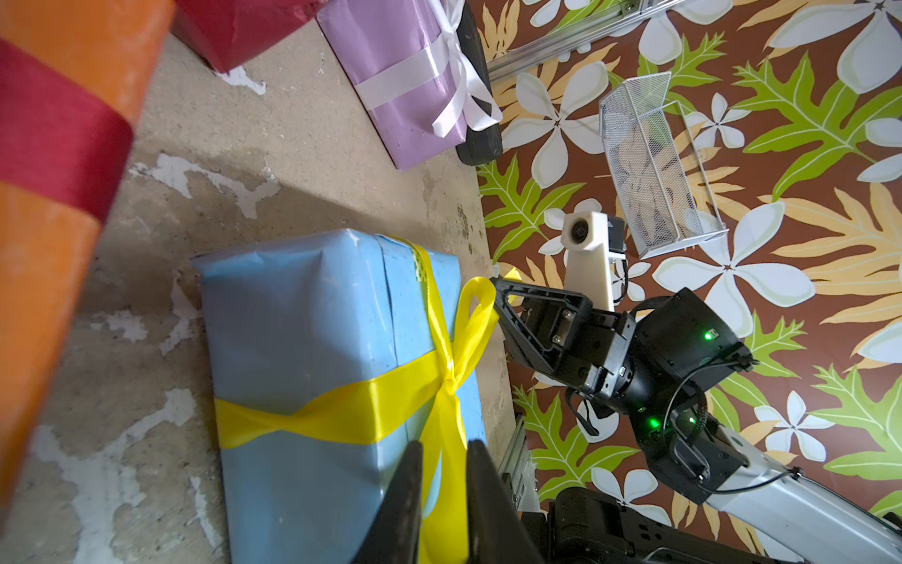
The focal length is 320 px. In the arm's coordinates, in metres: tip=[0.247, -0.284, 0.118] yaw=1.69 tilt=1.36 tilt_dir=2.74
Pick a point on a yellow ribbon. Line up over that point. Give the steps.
Yellow ribbon: pixel (361, 412)
Where the gripper would land: (337, 462)
Offset right in the picture ≈ -0.005 m, after correcting for the viewing angle (in raw pixels, the point is right of the landing spot)
Offset up in the picture ≈ 0.014 m
Picture right, in the arm's axes = (cos(yaw), sin(yaw)) = (cos(1.69), sin(1.69)) = (-0.119, 0.993)
Picture up, in the arm's axes = (-sin(yaw), cos(yaw)) = (-0.993, -0.119)
Move = offset right × picture right + offset up × picture up = -0.005 × (-0.119, 0.993) + 0.014 × (-0.993, -0.119) = (-0.013, -0.007) m
Goal = tip + move = (0.247, -0.284) + (-0.013, -0.007) = (0.234, -0.291) m
Length of the move = √((-0.013)² + (-0.007)²) = 0.015 m
Lined up before the move (within 0.02 m)? 0.015 < 0.02, so yes
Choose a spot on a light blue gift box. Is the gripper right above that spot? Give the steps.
Light blue gift box: pixel (314, 310)
Where the gripper would land: (337, 462)
Offset right in the picture ≈ -0.026 m
Offset up in the picture ≈ 0.042 m
Picture right, in the arm's axes = (cos(yaw), sin(yaw)) = (cos(1.69), sin(1.69)) = (-0.119, 0.993)
Picture up, in the arm's axes = (-sin(yaw), cos(yaw)) = (-0.993, -0.119)
Move = offset right × picture right + offset up × picture up = -0.026 × (-0.119, 0.993) + 0.042 × (-0.993, -0.119) = (-0.039, -0.031) m
Goal = tip + move = (0.247, -0.284) + (-0.039, -0.031) = (0.208, -0.315) m
Length of the move = √((-0.039)² + (-0.031)²) = 0.050 m
Lined up (within 0.02 m)? 0.050 ≥ 0.02, so no
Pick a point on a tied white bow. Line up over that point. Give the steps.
Tied white bow: pixel (424, 65)
Where the gripper would land: (337, 462)
Offset right in the picture ≈ 0.019 m
Offset up in the picture ≈ 0.271 m
Picture right, in the arm's axes = (cos(yaw), sin(yaw)) = (cos(1.69), sin(1.69)) = (-0.119, 0.993)
Picture up, in the arm's axes = (-sin(yaw), cos(yaw)) = (-0.993, -0.119)
Move = offset right × picture right + offset up × picture up = 0.019 × (-0.119, 0.993) + 0.271 × (-0.993, -0.119) = (-0.271, -0.013) m
Goal = tip + move = (0.247, -0.284) + (-0.271, -0.013) = (-0.024, -0.297) m
Length of the move = √((-0.271)² + (-0.013)²) = 0.271 m
Lined up before the move (within 0.02 m)? 0.271 ≥ 0.02, so no
